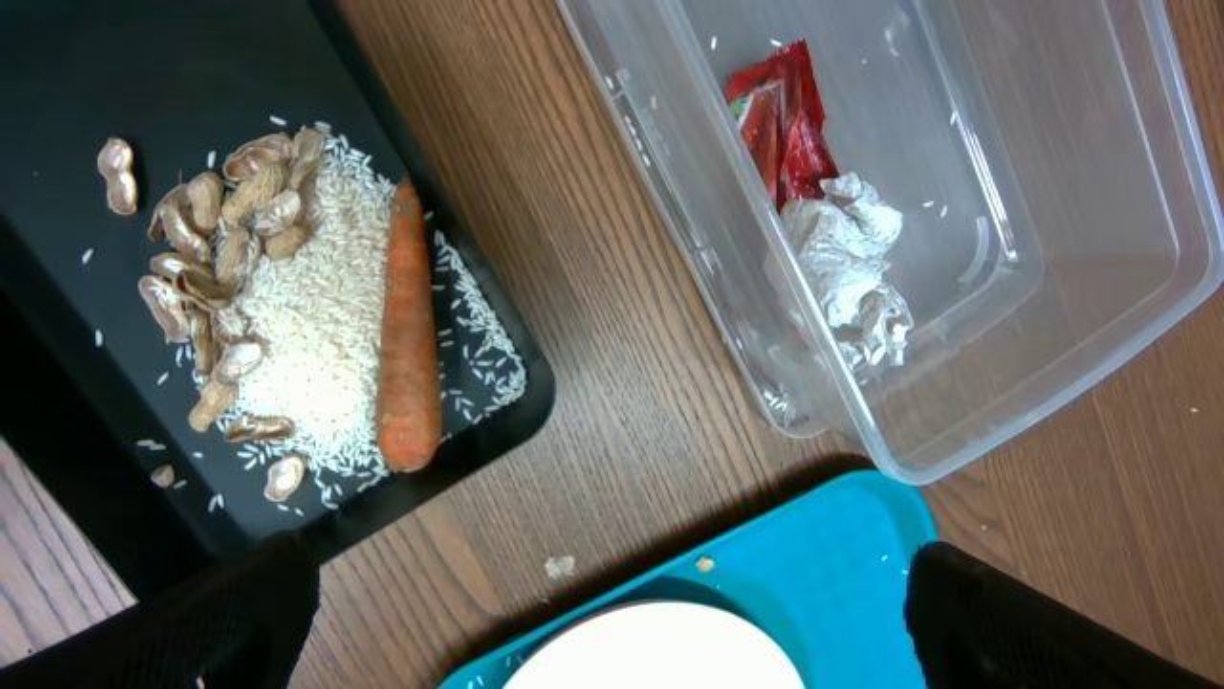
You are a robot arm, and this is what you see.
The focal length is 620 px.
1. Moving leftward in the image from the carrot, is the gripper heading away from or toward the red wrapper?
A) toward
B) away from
B
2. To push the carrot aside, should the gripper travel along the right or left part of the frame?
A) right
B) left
B
